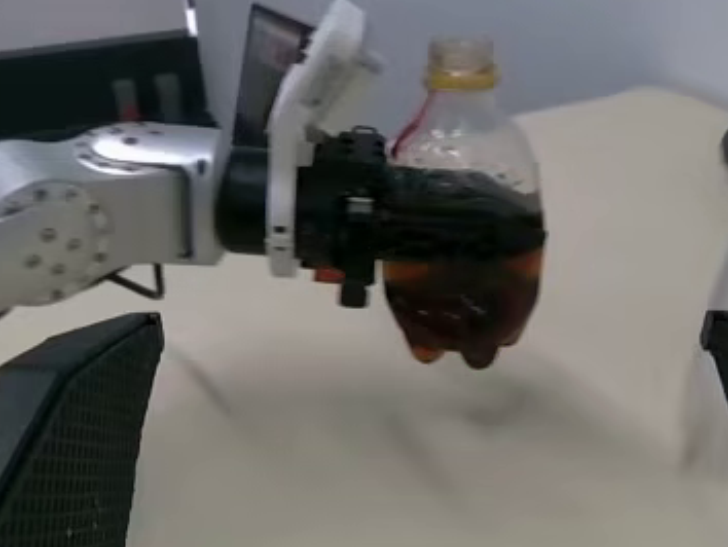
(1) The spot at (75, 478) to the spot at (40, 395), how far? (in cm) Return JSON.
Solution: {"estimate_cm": 0.9}
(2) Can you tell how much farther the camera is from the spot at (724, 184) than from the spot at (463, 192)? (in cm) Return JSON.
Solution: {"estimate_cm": 30.0}
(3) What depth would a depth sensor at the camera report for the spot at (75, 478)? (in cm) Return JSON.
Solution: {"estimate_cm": 7.4}
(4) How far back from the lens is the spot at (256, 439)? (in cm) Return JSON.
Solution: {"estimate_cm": 38.3}
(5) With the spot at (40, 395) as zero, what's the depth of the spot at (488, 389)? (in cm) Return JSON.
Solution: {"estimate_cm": 34.3}
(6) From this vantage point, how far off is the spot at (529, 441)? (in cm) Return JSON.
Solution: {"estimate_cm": 38.1}
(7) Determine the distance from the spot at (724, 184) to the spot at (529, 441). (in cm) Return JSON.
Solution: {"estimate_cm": 39.0}
